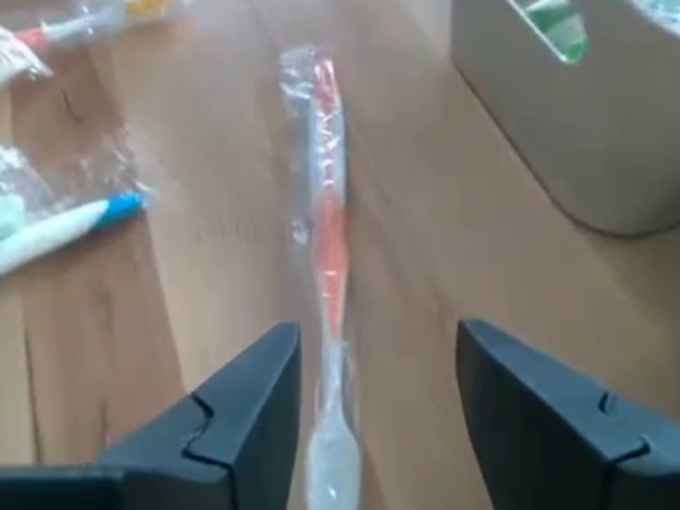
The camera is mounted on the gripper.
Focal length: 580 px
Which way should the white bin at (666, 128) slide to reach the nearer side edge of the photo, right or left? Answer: Right
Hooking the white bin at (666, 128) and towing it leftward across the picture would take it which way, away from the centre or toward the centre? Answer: Toward the centre
